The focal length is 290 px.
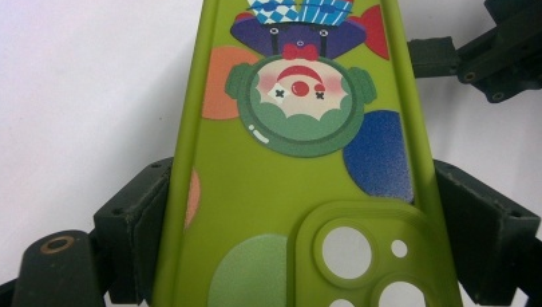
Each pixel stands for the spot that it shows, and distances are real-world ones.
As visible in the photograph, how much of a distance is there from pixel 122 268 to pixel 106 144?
134mm

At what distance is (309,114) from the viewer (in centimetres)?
8.5

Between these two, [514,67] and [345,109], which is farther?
[514,67]

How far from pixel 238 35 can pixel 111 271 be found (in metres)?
0.08

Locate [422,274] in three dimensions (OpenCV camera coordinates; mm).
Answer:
(35, 28, 67)

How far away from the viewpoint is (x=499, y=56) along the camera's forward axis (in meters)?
0.13

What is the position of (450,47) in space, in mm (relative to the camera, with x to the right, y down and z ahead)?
(91, -54, 146)

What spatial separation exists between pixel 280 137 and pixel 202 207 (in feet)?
0.09

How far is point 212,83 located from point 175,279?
0.06 m

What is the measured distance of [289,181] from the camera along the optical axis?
0.08m

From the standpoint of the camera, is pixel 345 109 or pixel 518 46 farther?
pixel 518 46

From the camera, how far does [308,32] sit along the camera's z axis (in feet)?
0.31

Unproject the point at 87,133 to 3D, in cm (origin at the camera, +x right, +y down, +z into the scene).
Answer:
(-11.0, -1.2, 17.4)

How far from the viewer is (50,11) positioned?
20.4cm

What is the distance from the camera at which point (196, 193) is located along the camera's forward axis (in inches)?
2.96

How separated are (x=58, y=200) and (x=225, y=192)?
0.14 meters

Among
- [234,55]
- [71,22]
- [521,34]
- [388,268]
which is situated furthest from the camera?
[71,22]

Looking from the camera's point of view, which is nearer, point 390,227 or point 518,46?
point 390,227

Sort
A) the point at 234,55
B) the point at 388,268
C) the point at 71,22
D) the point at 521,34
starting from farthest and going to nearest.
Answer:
1. the point at 71,22
2. the point at 521,34
3. the point at 234,55
4. the point at 388,268

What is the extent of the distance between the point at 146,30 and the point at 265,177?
0.597ft

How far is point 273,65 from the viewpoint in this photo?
91 millimetres

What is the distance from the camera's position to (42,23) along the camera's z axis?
0.655 ft

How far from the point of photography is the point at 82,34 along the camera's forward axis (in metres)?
0.20
